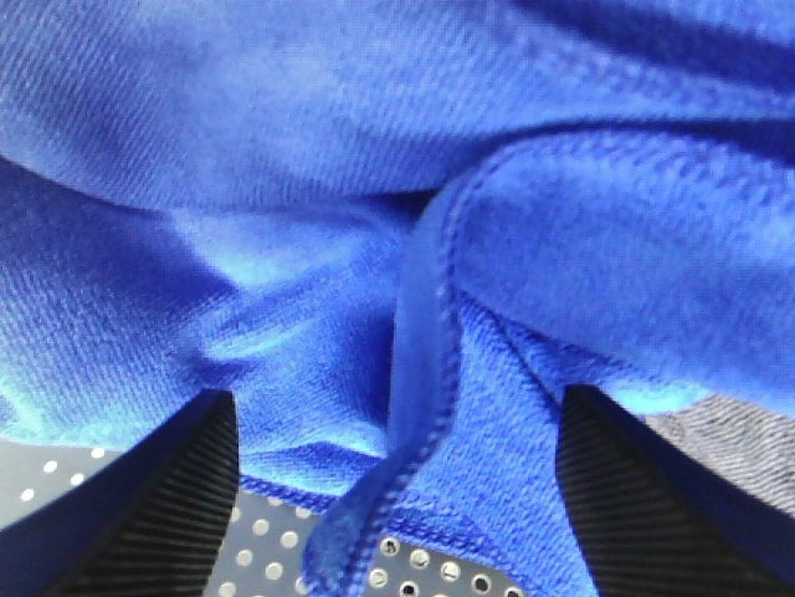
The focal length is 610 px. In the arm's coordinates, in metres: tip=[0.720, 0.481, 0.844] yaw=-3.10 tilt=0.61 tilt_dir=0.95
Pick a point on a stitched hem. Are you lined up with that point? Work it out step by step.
Stitched hem: pixel (422, 361)
Going straight down, the gripper lands at: (394, 432)
Offset right in the picture ≈ 0.004 m
Offset up in the picture ≈ 0.025 m
Picture right, in the arm's axes = (cos(yaw), sin(yaw)) = (cos(-3.10), sin(-3.10)) = (-0.999, -0.042)
Picture up, in the arm's axes = (-sin(yaw), cos(yaw)) = (0.042, -0.999)
Move = offset right × picture right + offset up × picture up = 0.004 × (-0.999, -0.042) + 0.025 × (0.042, -0.999) = (-0.003, -0.025) m
Goal = tip + move = (0.720, 0.481) + (-0.003, -0.025) = (0.717, 0.456) m
Length of the move = √((-0.003)² + (-0.025)²) = 0.025 m
Lined up (within 0.02 m)? 0.025 ≥ 0.02, so no
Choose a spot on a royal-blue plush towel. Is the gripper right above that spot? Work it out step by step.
Royal-blue plush towel: pixel (374, 187)
Going straight down, the gripper lands at: (394, 432)
Offset right in the picture ≈ -0.013 m
Offset up in the picture ≈ 0.042 m
Picture right, in the arm's axes = (cos(yaw), sin(yaw)) = (cos(-3.10), sin(-3.10)) = (-0.999, -0.042)
Picture up, in the arm's axes = (-sin(yaw), cos(yaw)) = (0.042, -0.999)
Move = offset right × picture right + offset up × picture up = -0.013 × (-0.999, -0.042) + 0.042 × (0.042, -0.999) = (0.015, -0.041) m
Goal = tip + move = (0.720, 0.481) + (0.015, -0.041) = (0.735, 0.440) m
Length of the move = √(0.015² + (-0.041)²) = 0.044 m
Lined up (within 0.02 m)? 0.044 ≥ 0.02, so no
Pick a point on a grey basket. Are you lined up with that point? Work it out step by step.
Grey basket: pixel (447, 561)
Going straight down, the gripper lands at: (394, 432)
Offset right in the picture ≈ 0.016 m
Offset up in the picture ≈ -0.096 m
Picture right, in the arm's axes = (cos(yaw), sin(yaw)) = (cos(-3.10), sin(-3.10)) = (-0.999, -0.042)
Picture up, in the arm's axes = (-sin(yaw), cos(yaw)) = (0.042, -0.999)
Move = offset right × picture right + offset up × picture up = 0.016 × (-0.999, -0.042) + (-0.096) × (0.042, -0.999) = (-0.020, 0.095) m
Goal = tip + move = (0.720, 0.481) + (-0.020, 0.095) = (0.700, 0.576) m
Length of the move = √((-0.020)² + 0.095²) = 0.097 m
Lined up (within 0.02 m)? 0.097 ≥ 0.02, so no
